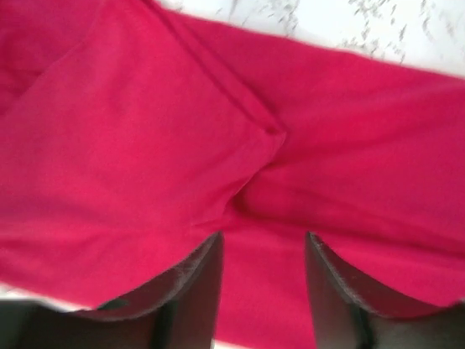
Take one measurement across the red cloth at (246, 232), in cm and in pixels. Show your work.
Actual size ≈ 21.4 cm
Opposite edges: (219, 338), (295, 42)
Apparent size = sqrt((295 - 219)^2 + (338 - 42)^2) = 306 px
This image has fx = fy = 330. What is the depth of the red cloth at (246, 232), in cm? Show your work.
Depth = focal length * actual size / apparent size = 330 * 21.4 / 306 = 23.1 cm
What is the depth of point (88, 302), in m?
0.238
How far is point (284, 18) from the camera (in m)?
0.224
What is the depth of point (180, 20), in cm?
22.2
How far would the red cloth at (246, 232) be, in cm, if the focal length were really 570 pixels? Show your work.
Depth = focal length * actual size / apparent size = 570 * 21.4 / 306 = 39.9 cm
